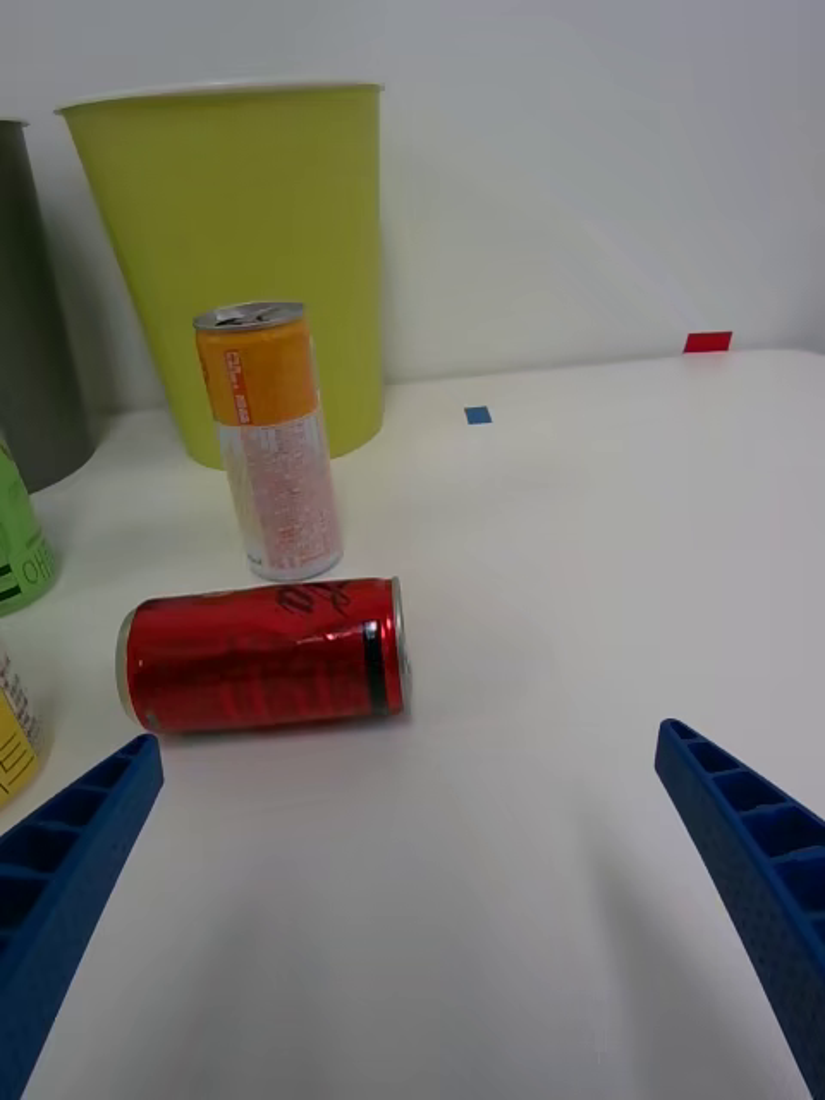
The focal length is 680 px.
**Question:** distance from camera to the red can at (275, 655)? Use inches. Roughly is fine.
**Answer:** Roughly 10 in from the viewpoint.

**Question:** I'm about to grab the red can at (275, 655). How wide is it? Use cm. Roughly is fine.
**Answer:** The red can at (275, 655): about 5 cm.

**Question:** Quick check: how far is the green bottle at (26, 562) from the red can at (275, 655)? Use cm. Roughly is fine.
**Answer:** They're about 19 cm apart.

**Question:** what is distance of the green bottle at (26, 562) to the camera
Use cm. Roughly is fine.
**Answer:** Looks like 35 cm.

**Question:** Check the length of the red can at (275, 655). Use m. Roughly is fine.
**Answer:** About 0.11 m, I think.

